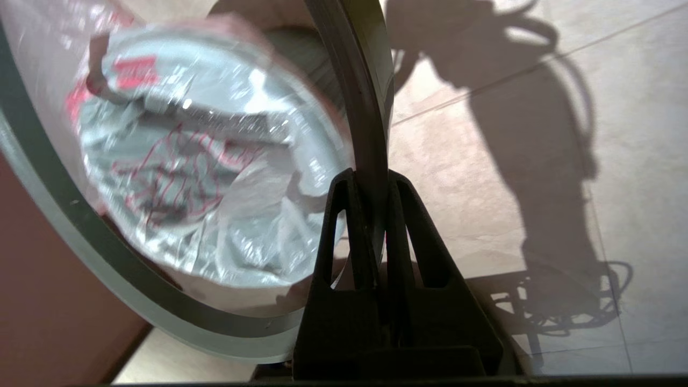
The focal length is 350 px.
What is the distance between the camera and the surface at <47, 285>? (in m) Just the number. 0.671
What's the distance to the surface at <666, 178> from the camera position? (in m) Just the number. 0.507
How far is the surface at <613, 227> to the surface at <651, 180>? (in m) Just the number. 0.093
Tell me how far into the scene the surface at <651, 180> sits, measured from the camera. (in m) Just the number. 0.512
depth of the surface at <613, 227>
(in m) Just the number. 0.566
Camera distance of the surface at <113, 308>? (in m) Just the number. 0.758
